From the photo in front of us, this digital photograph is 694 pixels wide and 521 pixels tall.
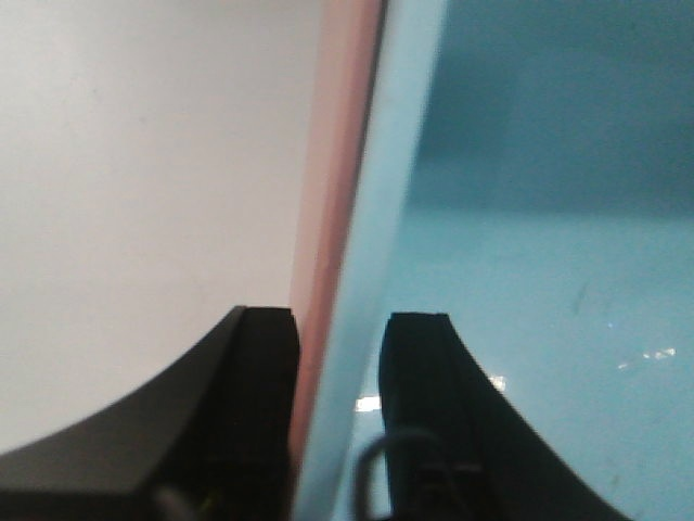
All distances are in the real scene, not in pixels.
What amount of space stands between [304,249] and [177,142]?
0.390 ft

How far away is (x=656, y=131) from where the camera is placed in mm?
202

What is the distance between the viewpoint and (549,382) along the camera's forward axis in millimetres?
222

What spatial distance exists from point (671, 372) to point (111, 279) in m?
0.282

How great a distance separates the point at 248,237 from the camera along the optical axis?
32.3 cm

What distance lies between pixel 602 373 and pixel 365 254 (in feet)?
0.582

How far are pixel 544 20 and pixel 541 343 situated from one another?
0.413 ft

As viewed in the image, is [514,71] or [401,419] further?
[514,71]

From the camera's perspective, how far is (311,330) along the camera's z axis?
0.094 metres

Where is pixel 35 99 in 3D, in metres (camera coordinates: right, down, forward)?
(-0.173, -0.079, 0.311)

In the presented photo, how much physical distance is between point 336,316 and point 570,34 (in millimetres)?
167

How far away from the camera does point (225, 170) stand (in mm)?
326

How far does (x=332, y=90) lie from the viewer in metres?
0.199

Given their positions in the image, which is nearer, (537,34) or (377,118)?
(377,118)

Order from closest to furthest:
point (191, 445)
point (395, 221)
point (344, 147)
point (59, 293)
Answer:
point (191, 445) → point (344, 147) → point (395, 221) → point (59, 293)

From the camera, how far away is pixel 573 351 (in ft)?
0.725

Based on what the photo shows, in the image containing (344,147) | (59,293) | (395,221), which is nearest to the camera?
(344,147)

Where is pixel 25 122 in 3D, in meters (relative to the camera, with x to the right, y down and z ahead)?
(-0.178, -0.066, 0.309)

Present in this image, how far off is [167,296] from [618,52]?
25.3 cm

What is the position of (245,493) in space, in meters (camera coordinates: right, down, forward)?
(-0.012, 0.035, 0.074)

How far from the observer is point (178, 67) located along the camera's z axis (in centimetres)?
32.5

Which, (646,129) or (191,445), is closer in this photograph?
(191,445)

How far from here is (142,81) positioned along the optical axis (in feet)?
1.053
